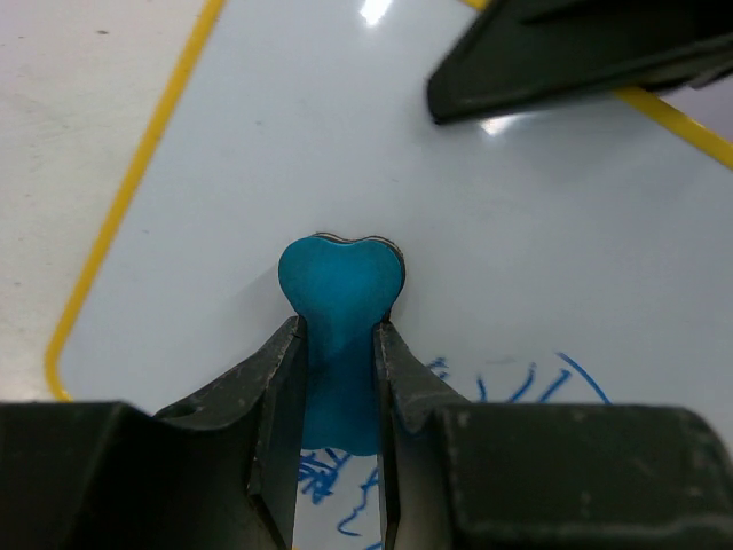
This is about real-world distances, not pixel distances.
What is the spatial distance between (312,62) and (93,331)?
0.406 ft

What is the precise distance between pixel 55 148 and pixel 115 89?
73 millimetres

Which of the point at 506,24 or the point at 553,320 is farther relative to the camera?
the point at 553,320

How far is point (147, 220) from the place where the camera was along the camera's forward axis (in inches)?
6.16

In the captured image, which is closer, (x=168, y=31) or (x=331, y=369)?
(x=331, y=369)

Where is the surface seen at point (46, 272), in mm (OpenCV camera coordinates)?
(-156, -4, 222)

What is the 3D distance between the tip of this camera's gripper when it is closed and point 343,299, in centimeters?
2.0

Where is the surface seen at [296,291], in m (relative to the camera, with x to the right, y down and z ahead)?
(-0.019, 0.004, 0.136)

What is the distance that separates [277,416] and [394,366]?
28 millimetres

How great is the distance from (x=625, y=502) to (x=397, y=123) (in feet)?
0.427

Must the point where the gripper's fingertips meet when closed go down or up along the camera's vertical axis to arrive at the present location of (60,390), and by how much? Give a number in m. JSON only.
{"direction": "down", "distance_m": 0.028}

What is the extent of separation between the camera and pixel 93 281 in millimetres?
163

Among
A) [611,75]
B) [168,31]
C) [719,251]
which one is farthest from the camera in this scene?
[168,31]

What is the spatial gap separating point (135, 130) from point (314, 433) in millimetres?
257

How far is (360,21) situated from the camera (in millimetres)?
136

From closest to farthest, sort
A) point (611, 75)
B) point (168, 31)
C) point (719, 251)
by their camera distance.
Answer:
1. point (611, 75)
2. point (719, 251)
3. point (168, 31)

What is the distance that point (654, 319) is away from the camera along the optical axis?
147 millimetres

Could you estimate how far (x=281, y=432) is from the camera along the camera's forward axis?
0.304ft

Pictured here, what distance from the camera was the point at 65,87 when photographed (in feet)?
0.985

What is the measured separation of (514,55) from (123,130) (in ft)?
0.865

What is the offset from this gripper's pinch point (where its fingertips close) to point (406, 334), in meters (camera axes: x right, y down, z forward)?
(0.022, 0.002, 0.007)

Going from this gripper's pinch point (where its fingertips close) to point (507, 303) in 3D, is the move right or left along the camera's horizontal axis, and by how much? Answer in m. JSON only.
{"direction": "right", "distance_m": 0.055}

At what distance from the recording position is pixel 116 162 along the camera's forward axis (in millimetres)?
277

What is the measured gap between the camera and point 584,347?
15.1cm

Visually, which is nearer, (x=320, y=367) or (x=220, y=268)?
(x=320, y=367)

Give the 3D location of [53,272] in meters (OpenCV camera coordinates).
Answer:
(-0.153, -0.004, 0.223)

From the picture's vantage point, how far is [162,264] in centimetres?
15.8
